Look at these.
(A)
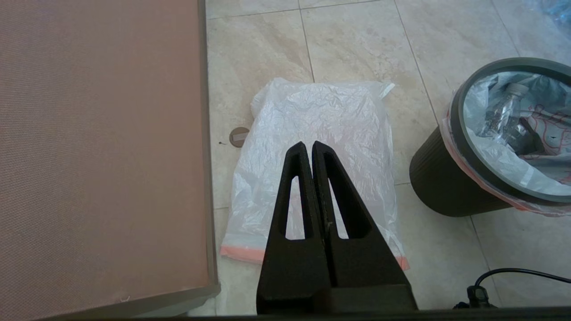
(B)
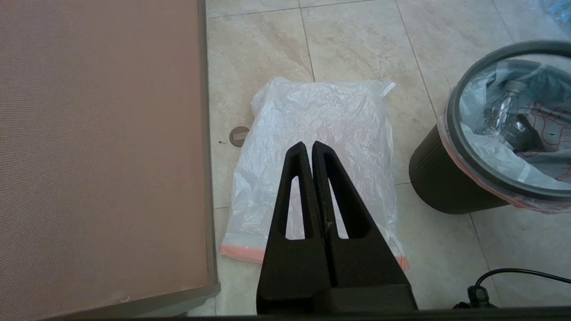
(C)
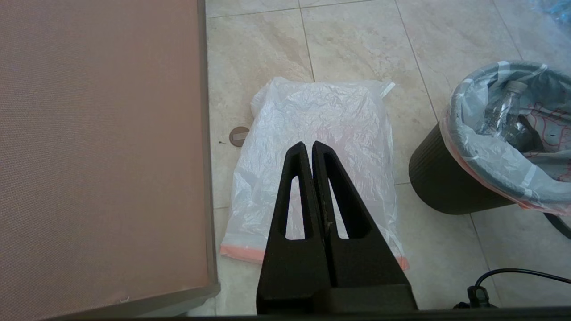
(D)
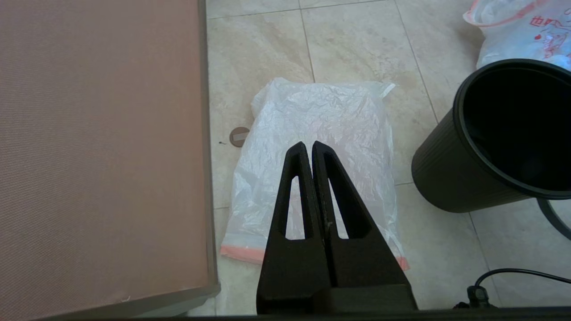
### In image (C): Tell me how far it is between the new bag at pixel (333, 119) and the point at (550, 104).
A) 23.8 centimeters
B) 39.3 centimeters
B

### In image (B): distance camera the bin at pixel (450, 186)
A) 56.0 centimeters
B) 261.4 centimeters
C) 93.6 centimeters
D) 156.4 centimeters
A

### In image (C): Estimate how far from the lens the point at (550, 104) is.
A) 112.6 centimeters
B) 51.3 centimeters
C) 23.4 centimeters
B

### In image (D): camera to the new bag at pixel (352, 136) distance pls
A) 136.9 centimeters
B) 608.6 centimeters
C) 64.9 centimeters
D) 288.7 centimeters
C

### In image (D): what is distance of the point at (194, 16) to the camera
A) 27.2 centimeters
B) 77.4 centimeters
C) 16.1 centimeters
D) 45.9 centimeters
B

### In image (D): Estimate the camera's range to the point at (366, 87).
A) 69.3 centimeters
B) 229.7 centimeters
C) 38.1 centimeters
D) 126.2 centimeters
A

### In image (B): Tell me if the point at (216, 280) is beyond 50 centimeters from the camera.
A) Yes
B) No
A

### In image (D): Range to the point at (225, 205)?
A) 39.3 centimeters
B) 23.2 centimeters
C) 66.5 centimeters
C

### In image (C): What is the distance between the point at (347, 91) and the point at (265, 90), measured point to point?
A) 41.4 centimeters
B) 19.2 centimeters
B

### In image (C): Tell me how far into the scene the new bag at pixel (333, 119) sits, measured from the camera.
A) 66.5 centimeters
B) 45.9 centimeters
A

